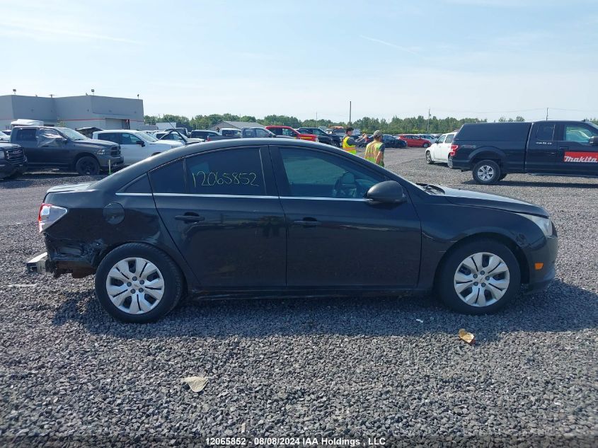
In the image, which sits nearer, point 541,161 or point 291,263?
point 291,263

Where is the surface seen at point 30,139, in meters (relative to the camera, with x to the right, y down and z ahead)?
(-9.94, -3.15, 17.92)

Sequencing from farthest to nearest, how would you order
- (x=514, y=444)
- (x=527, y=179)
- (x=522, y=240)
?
(x=527, y=179) > (x=522, y=240) > (x=514, y=444)

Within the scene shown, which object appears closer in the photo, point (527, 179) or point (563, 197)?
point (563, 197)

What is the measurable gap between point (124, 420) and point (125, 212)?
6.45 feet

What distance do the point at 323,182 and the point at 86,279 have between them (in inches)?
120

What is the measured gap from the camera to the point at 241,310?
4688 millimetres

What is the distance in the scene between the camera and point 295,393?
3.21 meters

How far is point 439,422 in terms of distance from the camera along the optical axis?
291 cm

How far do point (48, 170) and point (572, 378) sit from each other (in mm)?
19779

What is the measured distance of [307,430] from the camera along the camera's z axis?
284cm

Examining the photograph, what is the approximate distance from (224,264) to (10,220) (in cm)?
712

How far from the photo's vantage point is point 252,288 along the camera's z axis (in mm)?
4410

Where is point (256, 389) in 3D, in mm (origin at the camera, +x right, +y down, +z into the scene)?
(-286, 1117, 3260)

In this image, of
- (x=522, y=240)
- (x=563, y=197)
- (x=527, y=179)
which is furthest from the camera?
(x=527, y=179)

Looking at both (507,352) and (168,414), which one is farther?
(507,352)

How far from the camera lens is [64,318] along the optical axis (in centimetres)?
444

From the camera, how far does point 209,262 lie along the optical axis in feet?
14.2

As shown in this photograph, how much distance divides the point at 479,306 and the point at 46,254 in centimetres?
411

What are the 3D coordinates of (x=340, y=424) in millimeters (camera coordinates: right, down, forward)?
(250, 1199, 2895)

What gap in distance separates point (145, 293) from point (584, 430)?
3.44 m

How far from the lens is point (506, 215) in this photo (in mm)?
4504

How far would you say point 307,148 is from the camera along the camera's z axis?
459 centimetres
